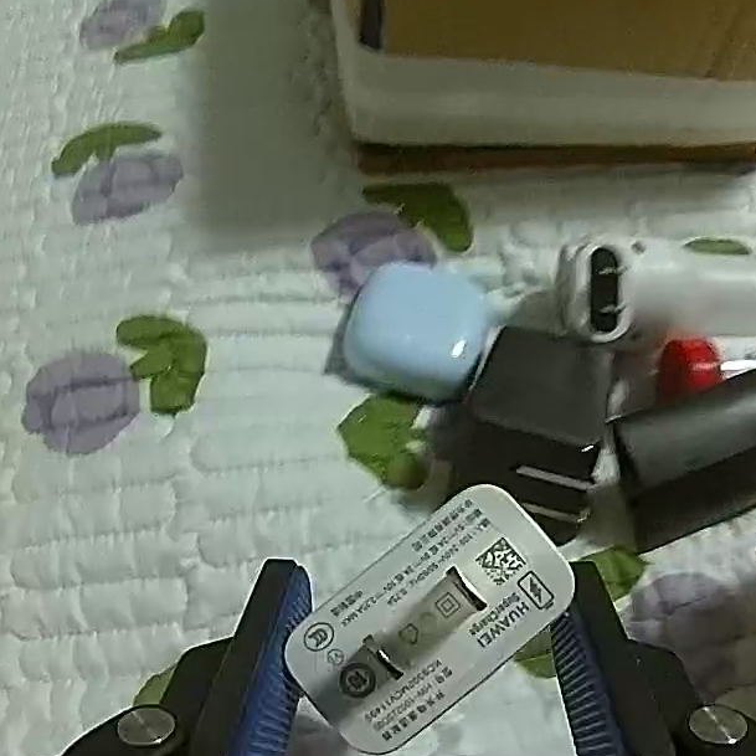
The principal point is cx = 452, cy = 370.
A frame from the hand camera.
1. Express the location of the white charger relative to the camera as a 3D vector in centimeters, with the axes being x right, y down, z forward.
(0.0, 3.2, 9.6)
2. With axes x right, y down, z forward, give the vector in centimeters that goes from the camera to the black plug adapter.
(3.2, 0.6, 21.5)
